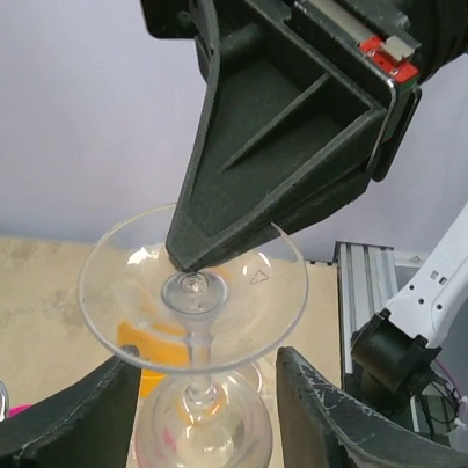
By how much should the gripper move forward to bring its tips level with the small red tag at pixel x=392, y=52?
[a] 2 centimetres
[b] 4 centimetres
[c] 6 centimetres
c
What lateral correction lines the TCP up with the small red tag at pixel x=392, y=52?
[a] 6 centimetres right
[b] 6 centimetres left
a
